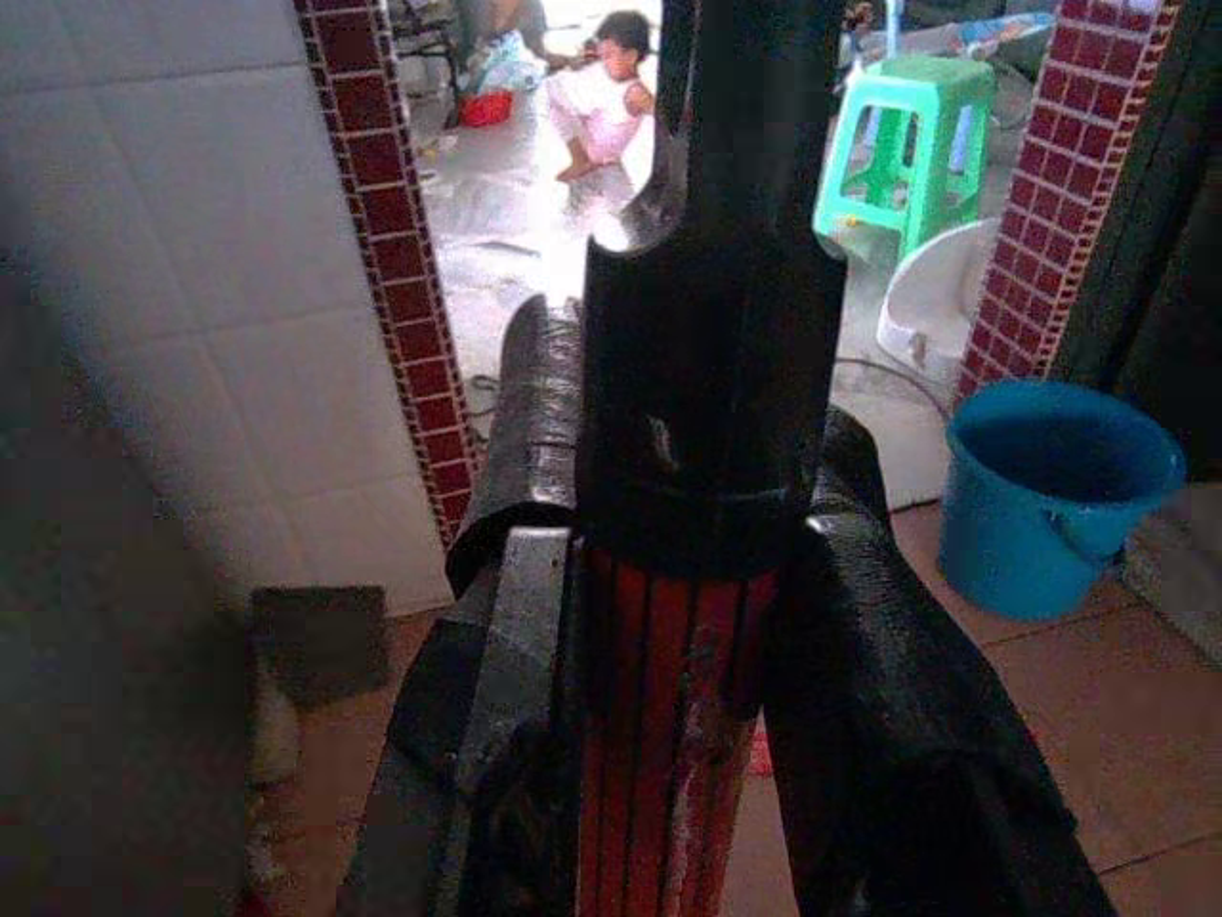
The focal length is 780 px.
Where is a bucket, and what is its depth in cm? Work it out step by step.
Pixel: (1083, 444)
Endpoints: (954, 589), (1109, 397)
Apparent size = √((1109 - 954)² + (589 - 397)²) = 247 px
True size ≈ 32.2 cm
Depth = focal length × true size / apparent size = 780 × 32.2 / 247 = 101.7 cm
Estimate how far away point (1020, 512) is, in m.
0.915
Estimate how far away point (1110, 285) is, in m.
1.093
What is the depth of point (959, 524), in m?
1.021
